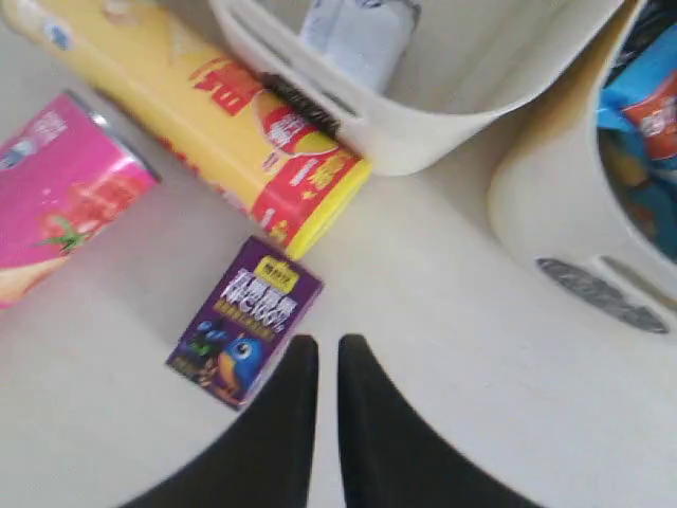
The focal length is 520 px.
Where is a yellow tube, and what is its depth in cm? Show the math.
Location: (191, 118)
Edges: (150, 130), (217, 50)
Size in pixels = √((217 - 150)² + (130 - 50)²) = 104 px
Actual size ≈ 5.5 cm
Depth = focal length · actual size / size in pixels = 520 · 5.5 / 104 = 27.5 cm
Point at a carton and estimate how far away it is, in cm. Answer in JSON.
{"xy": [354, 32], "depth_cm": 23.4}
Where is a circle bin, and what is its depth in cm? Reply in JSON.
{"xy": [561, 202], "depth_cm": 22.0}
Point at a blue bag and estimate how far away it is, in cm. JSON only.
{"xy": [645, 106], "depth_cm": 24.5}
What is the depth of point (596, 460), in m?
0.318
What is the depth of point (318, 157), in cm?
26.9
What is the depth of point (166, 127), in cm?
27.0
